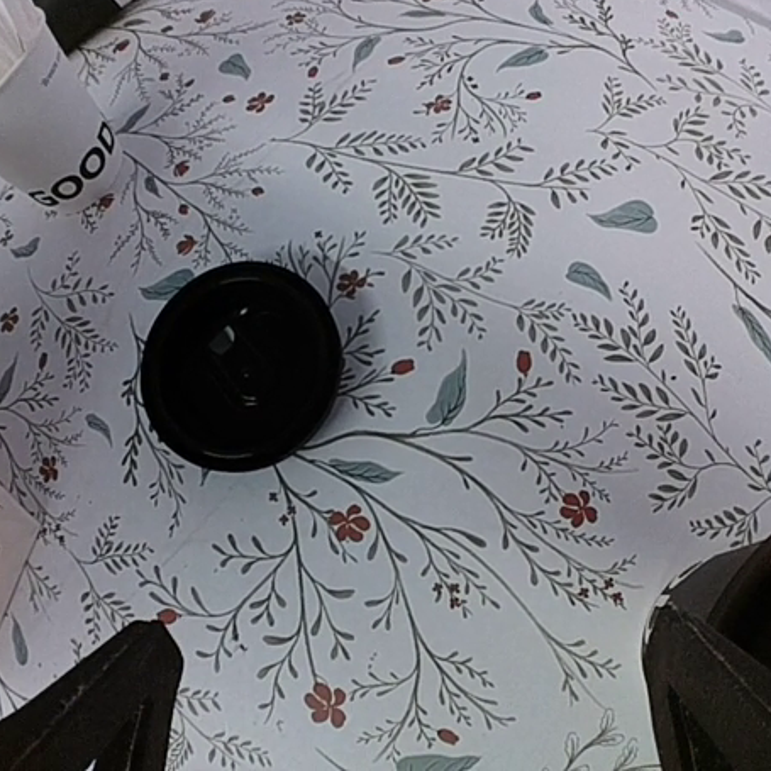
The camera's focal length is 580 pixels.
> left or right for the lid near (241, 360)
left
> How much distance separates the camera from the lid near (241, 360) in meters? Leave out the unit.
0.247
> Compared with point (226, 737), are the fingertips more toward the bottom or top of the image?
top
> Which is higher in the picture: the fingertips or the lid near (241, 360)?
the lid near (241, 360)
